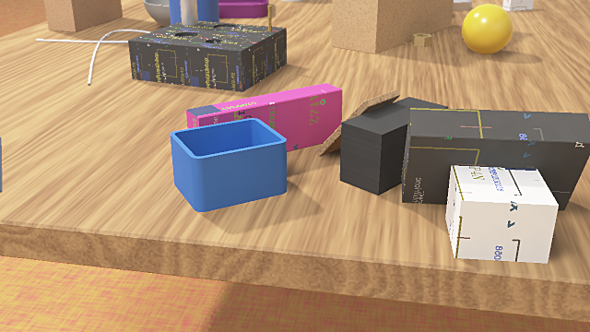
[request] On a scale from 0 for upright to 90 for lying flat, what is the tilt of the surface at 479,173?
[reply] 90°.
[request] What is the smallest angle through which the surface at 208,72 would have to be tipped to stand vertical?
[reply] 0°.
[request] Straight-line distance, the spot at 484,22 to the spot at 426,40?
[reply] 99 mm.
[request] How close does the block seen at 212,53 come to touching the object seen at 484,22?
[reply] 244 mm.
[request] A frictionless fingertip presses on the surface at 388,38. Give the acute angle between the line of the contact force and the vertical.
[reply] 90°.
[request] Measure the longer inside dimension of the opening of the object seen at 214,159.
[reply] 66 mm.
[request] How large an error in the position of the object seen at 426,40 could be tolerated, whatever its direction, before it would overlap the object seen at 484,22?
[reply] 48 mm.
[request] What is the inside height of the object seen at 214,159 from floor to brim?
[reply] 38 mm.
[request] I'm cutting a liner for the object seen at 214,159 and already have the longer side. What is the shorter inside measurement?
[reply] 53 mm.
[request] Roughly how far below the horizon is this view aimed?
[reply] 24°.
